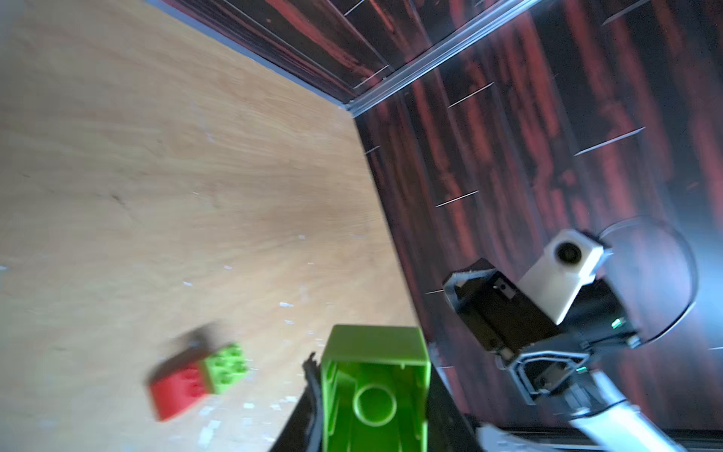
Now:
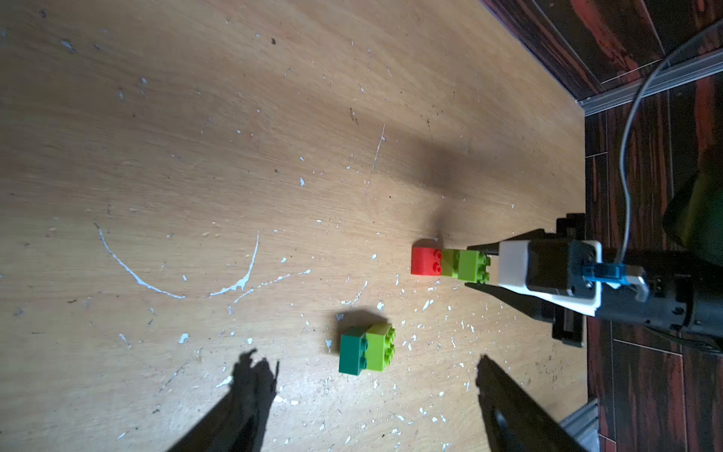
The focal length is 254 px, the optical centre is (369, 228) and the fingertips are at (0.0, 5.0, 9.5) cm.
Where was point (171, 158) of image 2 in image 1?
out of view
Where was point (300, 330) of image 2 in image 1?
out of view
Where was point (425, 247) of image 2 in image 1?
[175, 373]
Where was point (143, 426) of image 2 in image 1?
out of view
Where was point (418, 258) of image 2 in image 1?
[164, 395]
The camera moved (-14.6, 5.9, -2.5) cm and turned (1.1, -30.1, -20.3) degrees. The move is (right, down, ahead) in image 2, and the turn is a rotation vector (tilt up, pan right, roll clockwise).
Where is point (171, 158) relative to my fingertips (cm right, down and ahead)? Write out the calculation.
Match in image 1: out of view, so can't triangulate
Depth by eye ≈ 19.1 cm
Right of the camera ≈ -15.0 cm
Down from the camera ≈ -5.0 cm
From the fingertips = (right, down, depth) - fingertips = (-15.0, -5.0, 19.1) - (0.0, 5.0, 9.5) = (-15.0, -10.0, 9.6) cm
Between the fingers? no
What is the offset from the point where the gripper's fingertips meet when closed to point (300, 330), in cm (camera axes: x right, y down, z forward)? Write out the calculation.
Match in image 1: out of view, so can't triangulate
Depth by eye ≈ 23.9 cm
Right of the camera ≈ -6.6 cm
Down from the camera ≈ 8.9 cm
From the fingertips = (right, down, depth) - fingertips = (-6.6, 8.9, 23.9) - (0.0, 5.0, 9.5) = (-6.6, 3.9, 14.4) cm
Between the fingers? no
